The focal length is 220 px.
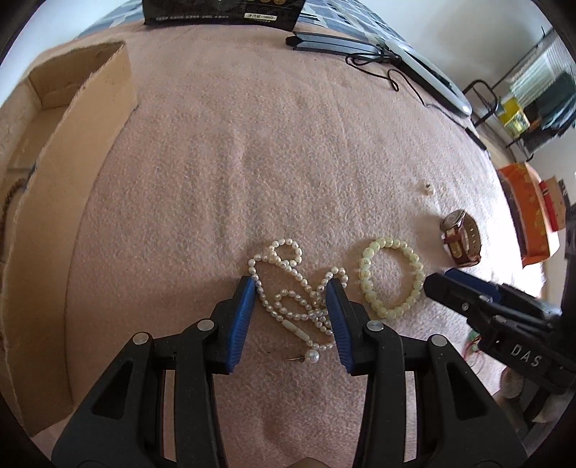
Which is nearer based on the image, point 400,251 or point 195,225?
point 195,225

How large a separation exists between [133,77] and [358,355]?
27.5cm

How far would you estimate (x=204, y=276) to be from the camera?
11.3cm

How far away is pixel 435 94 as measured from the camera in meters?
0.292

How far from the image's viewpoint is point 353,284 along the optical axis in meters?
0.135

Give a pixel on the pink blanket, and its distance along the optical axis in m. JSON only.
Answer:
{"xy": [288, 162], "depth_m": 0.152}

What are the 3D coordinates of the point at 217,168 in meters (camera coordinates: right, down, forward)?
(-0.047, -0.038, 0.136)

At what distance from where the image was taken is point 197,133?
140mm

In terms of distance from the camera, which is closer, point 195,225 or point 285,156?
point 195,225

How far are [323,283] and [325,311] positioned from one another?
0.017 meters

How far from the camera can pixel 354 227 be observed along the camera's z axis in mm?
149

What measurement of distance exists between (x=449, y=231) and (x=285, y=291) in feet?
0.532

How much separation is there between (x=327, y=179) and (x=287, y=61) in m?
0.164

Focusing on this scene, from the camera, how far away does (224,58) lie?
0.178m

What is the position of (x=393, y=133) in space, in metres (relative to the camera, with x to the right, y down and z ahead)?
(0.111, -0.100, 0.204)

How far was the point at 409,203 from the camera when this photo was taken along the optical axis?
17.4 cm

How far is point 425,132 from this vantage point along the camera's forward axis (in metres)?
0.231

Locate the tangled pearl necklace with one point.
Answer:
[295,288]

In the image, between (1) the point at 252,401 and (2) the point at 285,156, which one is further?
(2) the point at 285,156
